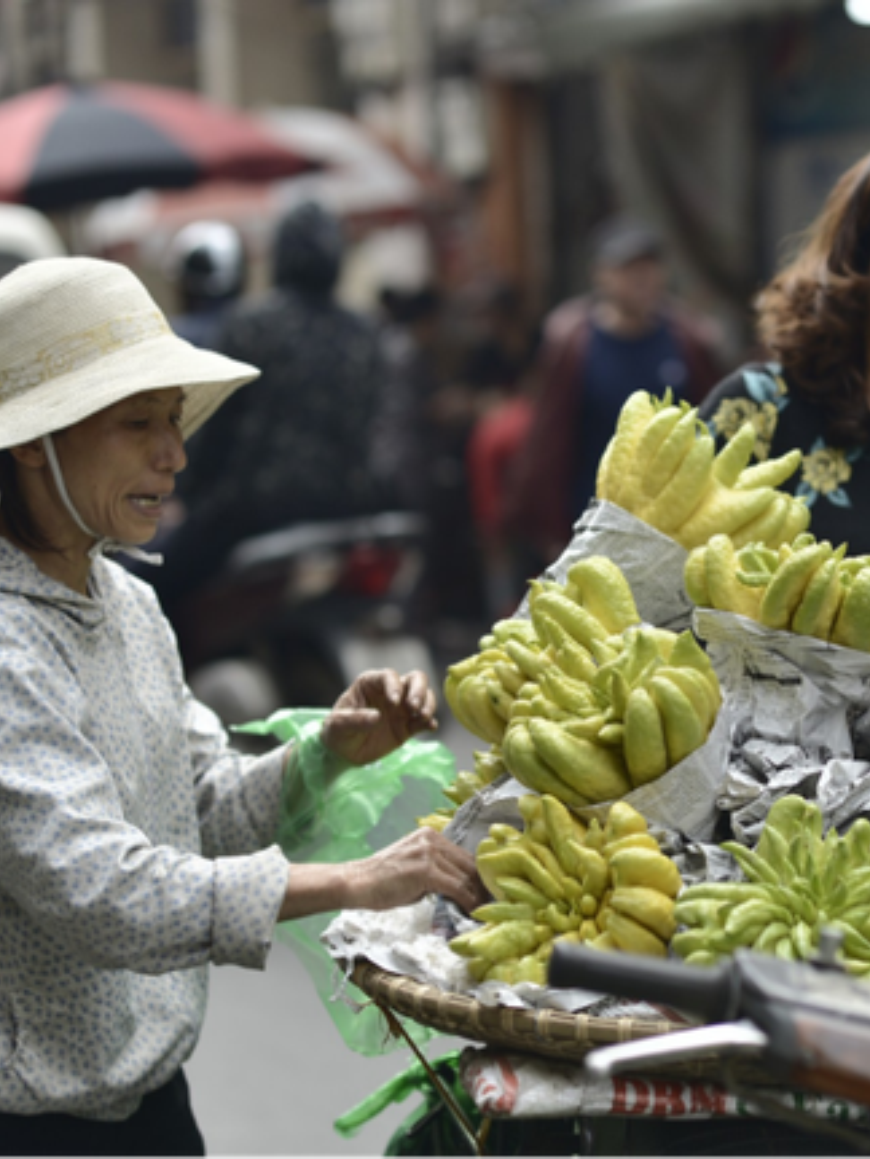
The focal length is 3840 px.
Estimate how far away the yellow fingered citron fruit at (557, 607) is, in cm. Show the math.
Opposite edges: (454, 713), (622, 574)
Physical span ≈ 26.4 cm
Span in pixels = √((622 − 454)² + (713 − 574)²) = 218 px
Depth = focal length × physical span / span in pixels = 3840 × 26.4 / 218 = 465.0 cm
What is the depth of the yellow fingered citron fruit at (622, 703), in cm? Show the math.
Opposite edges: (510, 707), (719, 707)
Physical span ≈ 23.3 cm
Span in pixels = 719 − 510 = 209 px
Depth = focal length × physical span / span in pixels = 3840 × 23.3 / 209 = 428.1 cm
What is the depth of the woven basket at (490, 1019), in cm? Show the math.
Opposite edges: (340, 962), (682, 1025)
Physical span ≈ 36.0 cm
Span in pixels = √((682 − 340)² + (1025 − 962)²) = 348 px
Depth = focal length × physical span / span in pixels = 3840 × 36.0 / 348 = 397.2 cm
